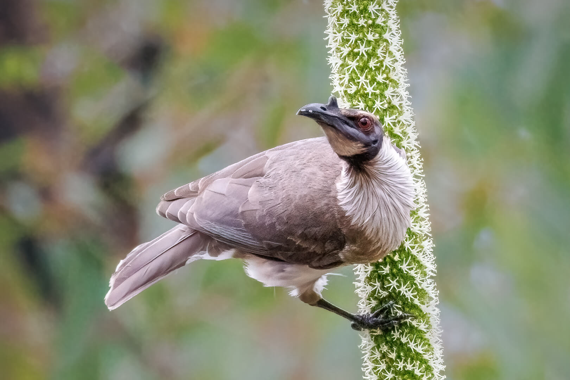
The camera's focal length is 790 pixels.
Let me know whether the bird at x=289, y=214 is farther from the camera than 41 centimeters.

Yep.

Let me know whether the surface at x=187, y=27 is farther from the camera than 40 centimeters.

Yep.

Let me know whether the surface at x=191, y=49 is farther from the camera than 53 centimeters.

Yep.

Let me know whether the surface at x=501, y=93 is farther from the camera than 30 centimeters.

Yep.

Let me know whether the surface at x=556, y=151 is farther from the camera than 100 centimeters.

Nope.

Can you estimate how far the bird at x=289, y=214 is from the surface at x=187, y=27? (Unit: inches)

About 13.5 inches.

